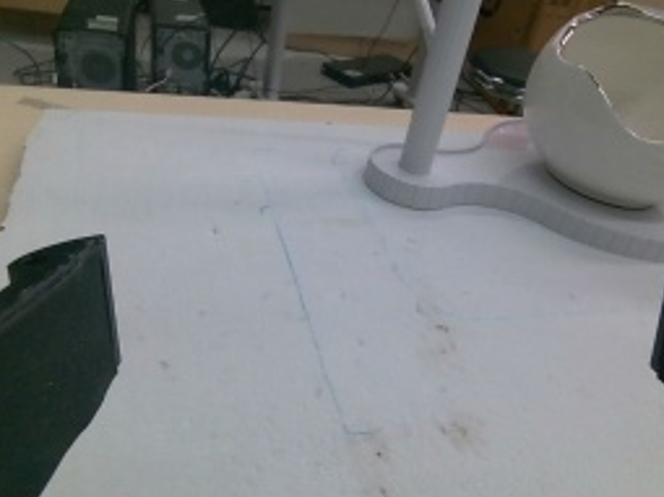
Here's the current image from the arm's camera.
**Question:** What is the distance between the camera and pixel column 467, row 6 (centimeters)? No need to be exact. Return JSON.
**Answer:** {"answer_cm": 29}

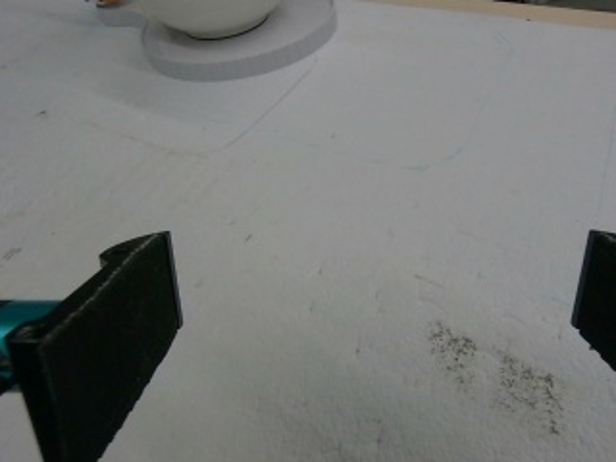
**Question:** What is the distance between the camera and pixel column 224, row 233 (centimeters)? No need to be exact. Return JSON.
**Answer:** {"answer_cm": 21}

